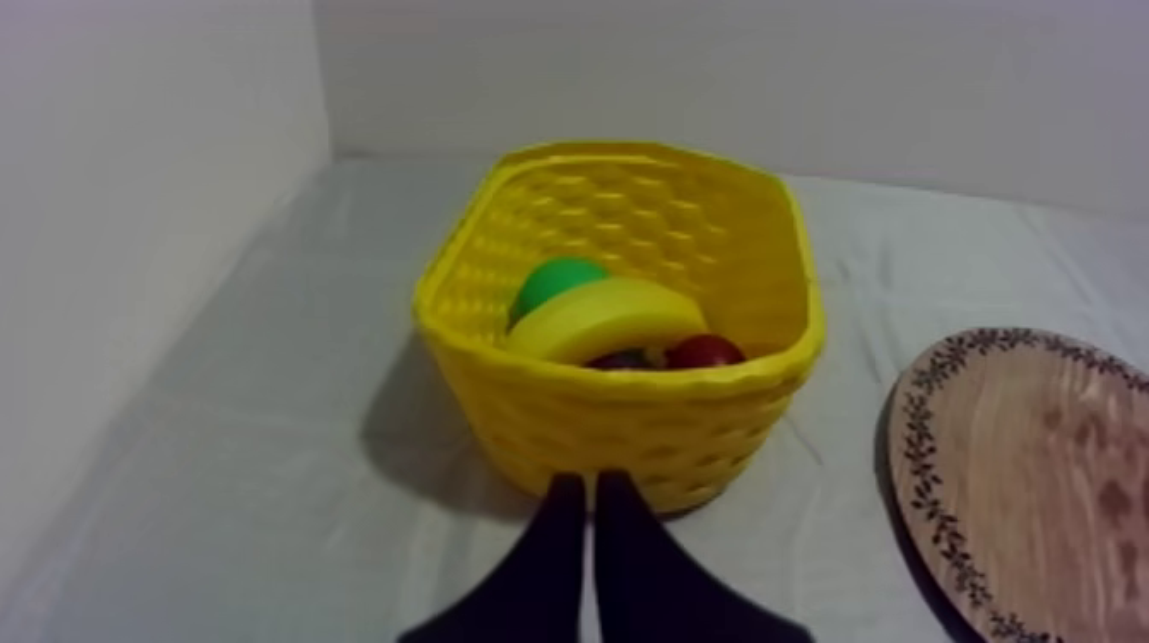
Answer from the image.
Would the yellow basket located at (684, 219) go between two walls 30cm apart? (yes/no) Yes
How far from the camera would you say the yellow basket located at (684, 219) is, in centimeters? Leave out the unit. 43.1
